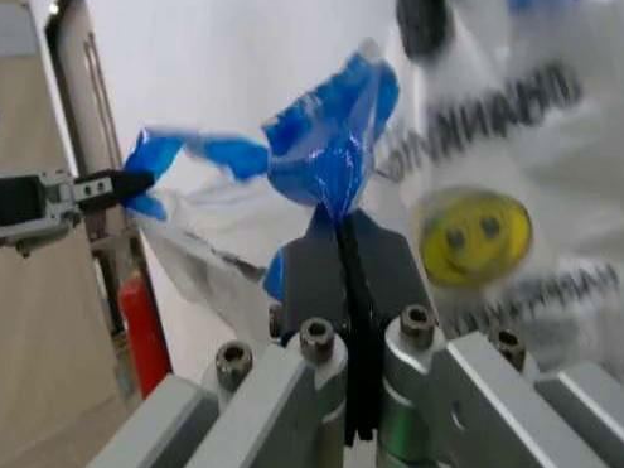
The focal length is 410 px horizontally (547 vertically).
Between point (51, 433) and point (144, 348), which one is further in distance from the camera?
point (51, 433)

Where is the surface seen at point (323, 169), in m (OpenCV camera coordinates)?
(0.003, -0.016, 0.135)

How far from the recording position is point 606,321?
14.48 inches

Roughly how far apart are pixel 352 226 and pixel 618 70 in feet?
1.07

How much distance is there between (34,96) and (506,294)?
2.27 meters

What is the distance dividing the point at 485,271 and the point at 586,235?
0.09 m

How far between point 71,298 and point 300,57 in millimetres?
1919

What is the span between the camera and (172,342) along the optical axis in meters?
0.96

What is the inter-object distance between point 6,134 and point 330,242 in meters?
2.30

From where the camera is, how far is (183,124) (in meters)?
0.77

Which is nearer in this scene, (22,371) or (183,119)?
(183,119)

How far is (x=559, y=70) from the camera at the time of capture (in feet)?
1.19

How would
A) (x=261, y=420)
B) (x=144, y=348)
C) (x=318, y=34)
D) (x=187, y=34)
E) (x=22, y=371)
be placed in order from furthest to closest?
1. (x=22, y=371)
2. (x=144, y=348)
3. (x=187, y=34)
4. (x=318, y=34)
5. (x=261, y=420)

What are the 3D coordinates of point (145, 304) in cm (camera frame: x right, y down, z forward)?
(-42.0, 13.3, 101.0)

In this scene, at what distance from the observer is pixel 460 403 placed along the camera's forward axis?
7.8 cm

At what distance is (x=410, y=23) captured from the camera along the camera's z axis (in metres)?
0.42

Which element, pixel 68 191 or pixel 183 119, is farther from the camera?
pixel 183 119

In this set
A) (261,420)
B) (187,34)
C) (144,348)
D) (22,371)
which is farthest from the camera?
(22,371)

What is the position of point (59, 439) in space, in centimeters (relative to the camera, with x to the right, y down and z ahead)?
(-110.5, 67.4, 173.5)

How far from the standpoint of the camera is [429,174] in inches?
16.13

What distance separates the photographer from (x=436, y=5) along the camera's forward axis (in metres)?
0.40

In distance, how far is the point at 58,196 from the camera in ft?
0.97

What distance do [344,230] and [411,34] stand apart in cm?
33.8
